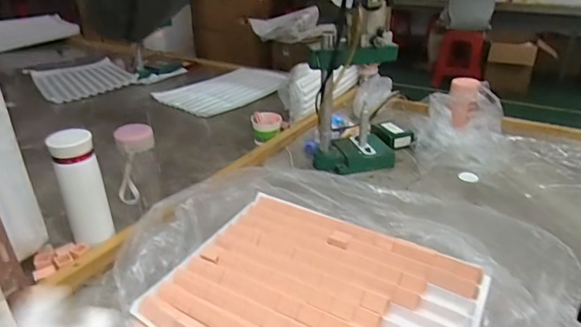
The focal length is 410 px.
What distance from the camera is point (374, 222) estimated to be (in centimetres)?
75.7

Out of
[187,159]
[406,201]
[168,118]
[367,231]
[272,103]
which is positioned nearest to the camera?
[367,231]

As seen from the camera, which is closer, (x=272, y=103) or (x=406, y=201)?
(x=406, y=201)

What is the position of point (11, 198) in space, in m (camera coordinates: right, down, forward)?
(-0.393, 0.049, 0.579)

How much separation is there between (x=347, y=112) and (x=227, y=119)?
37.4 cm

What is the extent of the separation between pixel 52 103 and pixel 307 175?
42.03 inches

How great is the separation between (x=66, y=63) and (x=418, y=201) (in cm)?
202.4

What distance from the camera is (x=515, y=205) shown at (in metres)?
0.868

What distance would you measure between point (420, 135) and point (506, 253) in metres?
0.408

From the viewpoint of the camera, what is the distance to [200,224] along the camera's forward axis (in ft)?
2.196

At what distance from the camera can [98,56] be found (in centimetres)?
218.2

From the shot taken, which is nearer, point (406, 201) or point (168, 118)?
point (406, 201)

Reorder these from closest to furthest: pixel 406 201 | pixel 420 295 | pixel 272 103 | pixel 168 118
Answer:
pixel 420 295, pixel 406 201, pixel 168 118, pixel 272 103

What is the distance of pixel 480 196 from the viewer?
0.916 meters

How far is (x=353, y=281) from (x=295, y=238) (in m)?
0.120

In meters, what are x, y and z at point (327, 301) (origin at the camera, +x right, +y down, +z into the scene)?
(0.047, 0.173, 0.517)

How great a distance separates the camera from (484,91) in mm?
1063

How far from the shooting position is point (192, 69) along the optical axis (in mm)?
1725

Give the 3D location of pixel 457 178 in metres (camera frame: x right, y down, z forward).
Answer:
(0.393, 0.036, 0.972)

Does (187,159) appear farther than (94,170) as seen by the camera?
Yes

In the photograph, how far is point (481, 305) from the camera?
521mm

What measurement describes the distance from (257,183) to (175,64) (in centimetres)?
119.4

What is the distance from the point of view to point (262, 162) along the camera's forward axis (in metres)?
0.995
